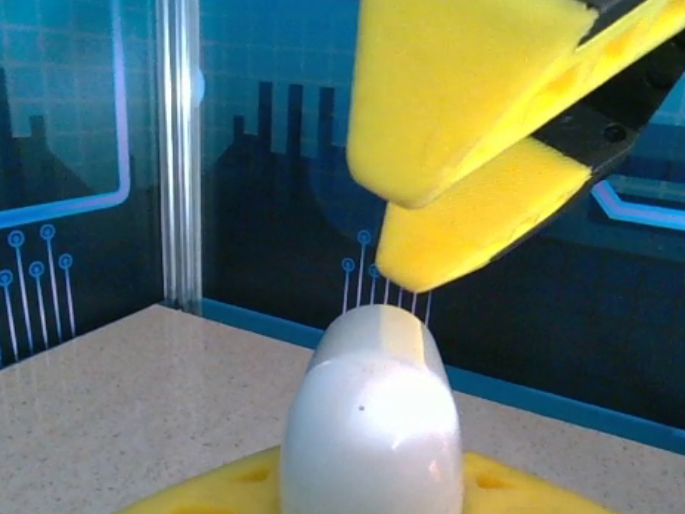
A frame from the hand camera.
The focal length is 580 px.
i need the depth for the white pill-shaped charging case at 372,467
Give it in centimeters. 5.6
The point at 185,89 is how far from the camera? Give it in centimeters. 74.4
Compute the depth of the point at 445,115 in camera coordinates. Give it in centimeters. 8.3
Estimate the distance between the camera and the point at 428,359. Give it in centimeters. 7.0
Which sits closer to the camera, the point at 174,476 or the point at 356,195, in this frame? point at 174,476
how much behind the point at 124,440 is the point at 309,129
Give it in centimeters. 20.0
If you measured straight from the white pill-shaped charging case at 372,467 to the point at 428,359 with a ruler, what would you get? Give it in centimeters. 1.8
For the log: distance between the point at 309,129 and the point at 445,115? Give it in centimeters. 63.0
